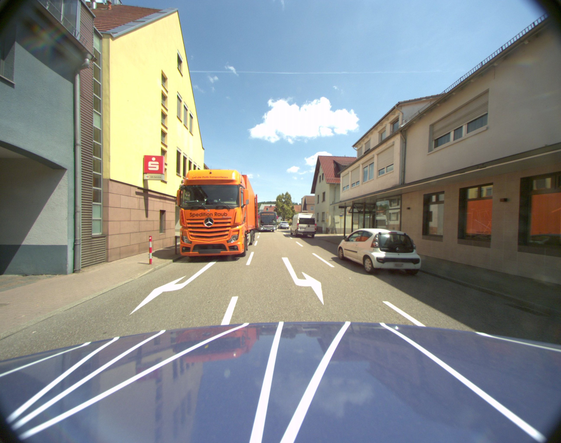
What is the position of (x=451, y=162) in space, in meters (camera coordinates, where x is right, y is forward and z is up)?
(6.93, 8.02, 2.49)

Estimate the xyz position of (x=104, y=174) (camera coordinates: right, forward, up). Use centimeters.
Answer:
(-612, 682, 169)

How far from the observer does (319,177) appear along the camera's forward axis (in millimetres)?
31837

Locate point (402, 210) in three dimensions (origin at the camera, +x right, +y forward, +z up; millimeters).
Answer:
(6706, 10958, 726)

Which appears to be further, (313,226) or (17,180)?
(313,226)

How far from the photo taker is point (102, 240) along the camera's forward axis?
268 inches

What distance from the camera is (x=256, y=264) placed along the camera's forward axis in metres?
7.85

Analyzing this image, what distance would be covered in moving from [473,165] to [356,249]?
5180 mm

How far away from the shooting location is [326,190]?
27.2m

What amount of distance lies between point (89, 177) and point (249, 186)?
22.5 feet

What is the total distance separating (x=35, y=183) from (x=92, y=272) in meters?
2.87

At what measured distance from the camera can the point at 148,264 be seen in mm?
7618

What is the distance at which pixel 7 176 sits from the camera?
17.2 feet

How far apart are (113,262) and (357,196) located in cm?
1613

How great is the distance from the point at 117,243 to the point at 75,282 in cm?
230

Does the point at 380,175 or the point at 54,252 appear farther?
the point at 380,175

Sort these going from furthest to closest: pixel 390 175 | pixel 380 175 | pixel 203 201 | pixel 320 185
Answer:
1. pixel 320 185
2. pixel 380 175
3. pixel 390 175
4. pixel 203 201

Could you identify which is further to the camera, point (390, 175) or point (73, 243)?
point (390, 175)

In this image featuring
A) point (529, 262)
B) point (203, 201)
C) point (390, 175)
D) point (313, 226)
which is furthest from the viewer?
point (313, 226)

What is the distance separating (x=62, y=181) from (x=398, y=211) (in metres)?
14.2

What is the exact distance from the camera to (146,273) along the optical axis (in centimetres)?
636

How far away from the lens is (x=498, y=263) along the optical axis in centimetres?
628

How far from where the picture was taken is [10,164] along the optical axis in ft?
17.1
